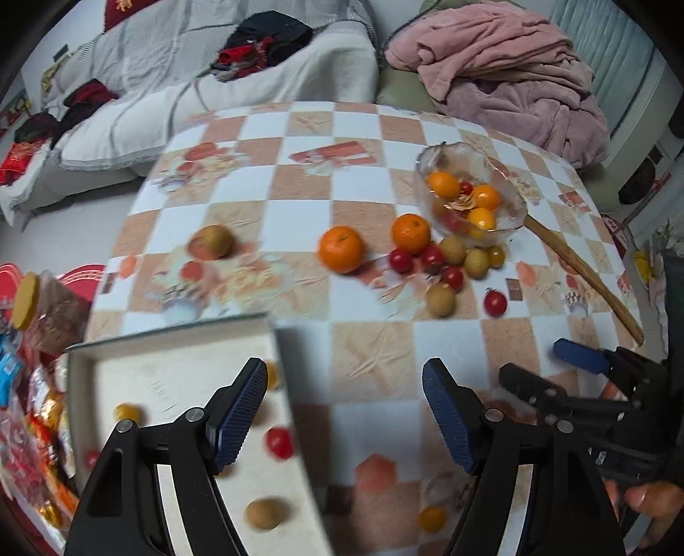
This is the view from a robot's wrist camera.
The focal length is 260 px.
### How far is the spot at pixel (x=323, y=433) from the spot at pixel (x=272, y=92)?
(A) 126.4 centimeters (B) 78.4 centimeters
B

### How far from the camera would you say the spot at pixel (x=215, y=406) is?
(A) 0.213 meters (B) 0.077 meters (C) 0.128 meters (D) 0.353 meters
B

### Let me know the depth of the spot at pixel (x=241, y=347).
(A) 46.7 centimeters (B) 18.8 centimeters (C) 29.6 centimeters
B

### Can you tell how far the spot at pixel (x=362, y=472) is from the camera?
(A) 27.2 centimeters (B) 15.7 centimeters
B

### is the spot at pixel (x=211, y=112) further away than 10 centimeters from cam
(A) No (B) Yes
B

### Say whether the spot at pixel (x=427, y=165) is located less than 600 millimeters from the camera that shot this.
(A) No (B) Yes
B

